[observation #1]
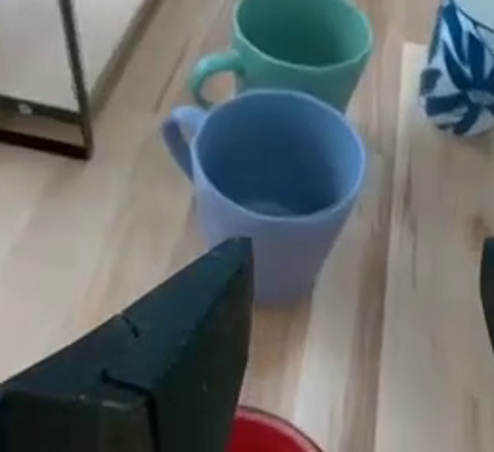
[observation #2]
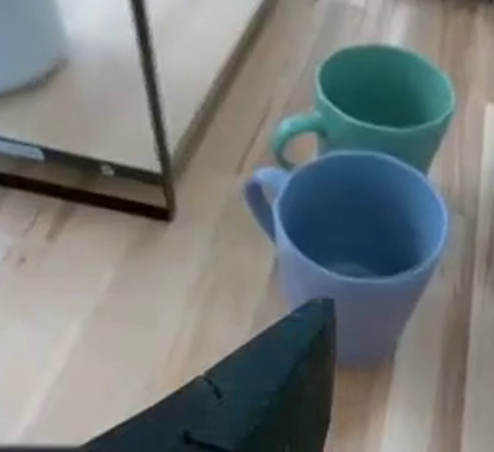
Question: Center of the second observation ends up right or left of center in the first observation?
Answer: left

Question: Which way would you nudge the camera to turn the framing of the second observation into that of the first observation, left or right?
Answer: right

